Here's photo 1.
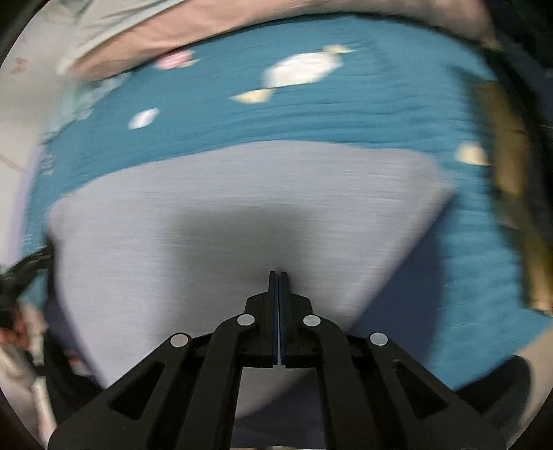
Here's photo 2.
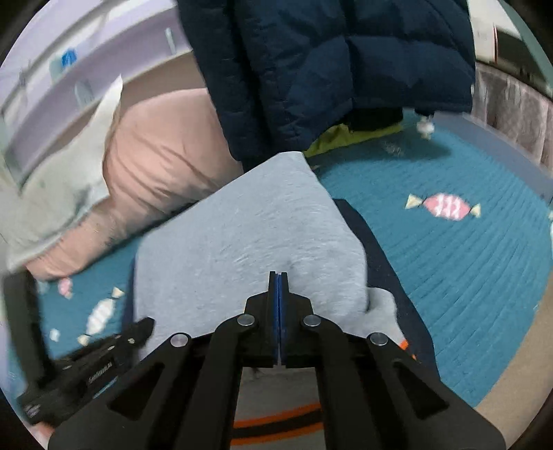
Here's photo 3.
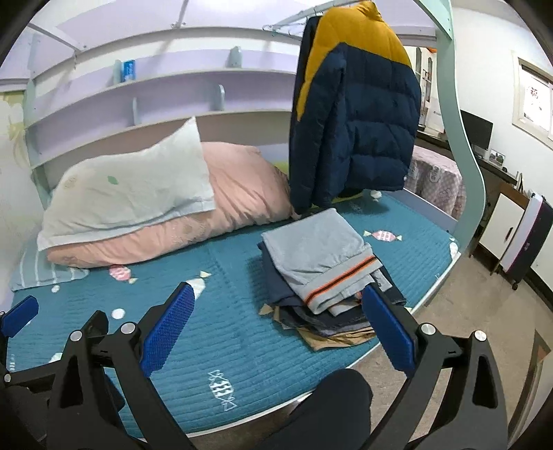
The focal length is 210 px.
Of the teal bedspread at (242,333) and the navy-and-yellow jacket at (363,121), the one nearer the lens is the teal bedspread.
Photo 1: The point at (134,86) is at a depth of 29.2 cm.
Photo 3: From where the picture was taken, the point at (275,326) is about 43.5 cm away.
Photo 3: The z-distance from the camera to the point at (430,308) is 91.4 cm.
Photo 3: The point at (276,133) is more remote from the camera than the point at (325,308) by 80.7 cm.
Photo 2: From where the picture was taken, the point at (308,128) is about 25.0 cm away.
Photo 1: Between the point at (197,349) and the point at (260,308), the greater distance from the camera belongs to the point at (260,308).
